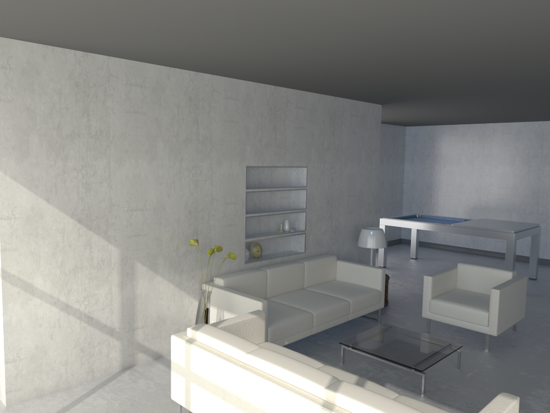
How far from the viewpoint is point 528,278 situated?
7.36 metres

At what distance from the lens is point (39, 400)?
3391 millimetres

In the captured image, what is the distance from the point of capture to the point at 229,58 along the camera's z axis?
11.9ft

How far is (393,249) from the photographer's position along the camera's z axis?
9.56 metres

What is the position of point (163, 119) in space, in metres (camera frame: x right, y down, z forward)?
(-0.94, -0.73, 4.01)

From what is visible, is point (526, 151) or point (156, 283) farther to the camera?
point (526, 151)

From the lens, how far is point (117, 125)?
372 cm

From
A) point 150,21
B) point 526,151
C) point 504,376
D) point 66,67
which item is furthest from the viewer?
point 526,151

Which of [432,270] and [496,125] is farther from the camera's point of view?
[496,125]

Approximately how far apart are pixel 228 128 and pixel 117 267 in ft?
5.36

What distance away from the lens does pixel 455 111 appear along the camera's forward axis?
6.99 m

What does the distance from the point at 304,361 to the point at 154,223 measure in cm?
172

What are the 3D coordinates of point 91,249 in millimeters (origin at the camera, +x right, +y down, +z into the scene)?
(-1411, 332, 3653)

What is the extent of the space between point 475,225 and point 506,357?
296cm

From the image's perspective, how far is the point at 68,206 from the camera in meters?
3.50

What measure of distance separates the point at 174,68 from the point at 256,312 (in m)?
2.15

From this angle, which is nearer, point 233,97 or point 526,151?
point 233,97

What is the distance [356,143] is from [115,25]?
380 cm

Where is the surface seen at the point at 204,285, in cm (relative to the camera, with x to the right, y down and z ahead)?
(-65, 72, 438)

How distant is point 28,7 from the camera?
8.10ft

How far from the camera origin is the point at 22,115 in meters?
3.23

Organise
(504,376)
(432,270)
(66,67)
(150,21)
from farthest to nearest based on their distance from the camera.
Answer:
(432,270) → (504,376) → (66,67) → (150,21)

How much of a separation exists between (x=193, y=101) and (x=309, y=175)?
1.74 metres
